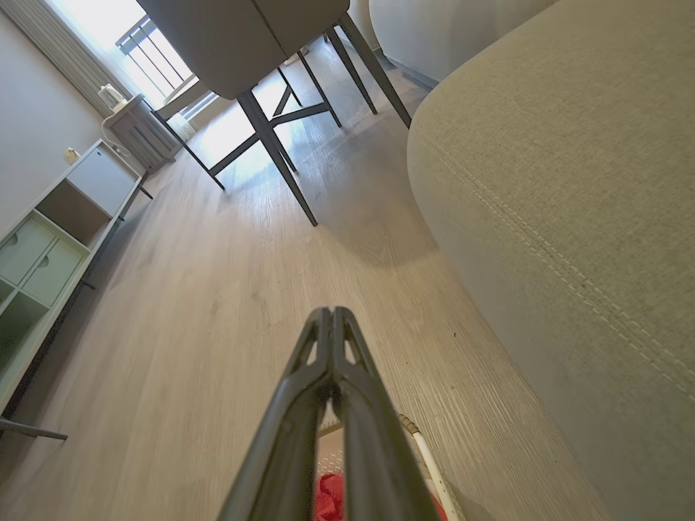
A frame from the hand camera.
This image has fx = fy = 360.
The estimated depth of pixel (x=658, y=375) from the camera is 187 millimetres.
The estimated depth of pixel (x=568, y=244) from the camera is 231 millimetres.
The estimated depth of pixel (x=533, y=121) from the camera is 297 millimetres.
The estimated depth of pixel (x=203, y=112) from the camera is 3490 millimetres.
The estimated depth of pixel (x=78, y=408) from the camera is 1187 millimetres.
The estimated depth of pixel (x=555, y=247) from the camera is 239 millimetres.
